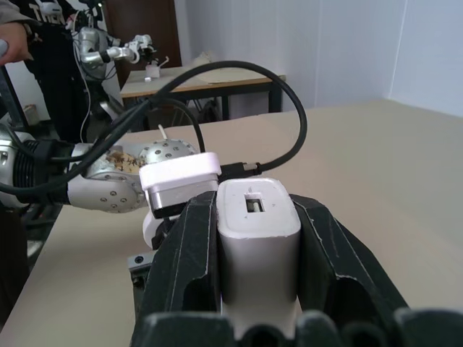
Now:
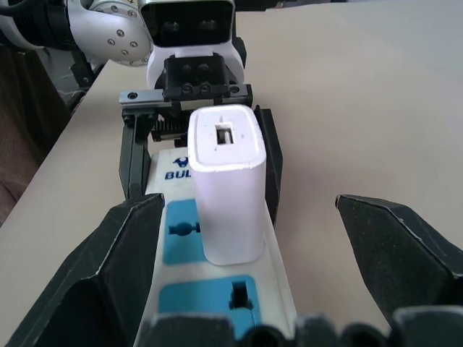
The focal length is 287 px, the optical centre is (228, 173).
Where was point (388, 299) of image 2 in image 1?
on the gripper
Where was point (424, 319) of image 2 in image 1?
on the gripper
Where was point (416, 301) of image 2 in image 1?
on the gripper
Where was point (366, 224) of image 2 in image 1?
on the gripper
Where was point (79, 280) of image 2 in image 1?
on the gripper
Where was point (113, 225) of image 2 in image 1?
on the gripper
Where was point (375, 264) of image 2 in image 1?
on the gripper
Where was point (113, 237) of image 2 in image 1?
on the gripper
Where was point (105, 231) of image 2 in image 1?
on the gripper
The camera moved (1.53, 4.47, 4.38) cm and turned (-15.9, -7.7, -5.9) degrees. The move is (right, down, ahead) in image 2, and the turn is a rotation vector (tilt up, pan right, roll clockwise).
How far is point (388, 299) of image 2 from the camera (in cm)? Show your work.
Same point in image 1: it moves with the camera, so can't triangulate
Depth ≈ 7.5 cm
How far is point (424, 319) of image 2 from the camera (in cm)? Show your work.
Same point in image 1: it moves with the camera, so can't triangulate
Depth ≈ 4.8 cm
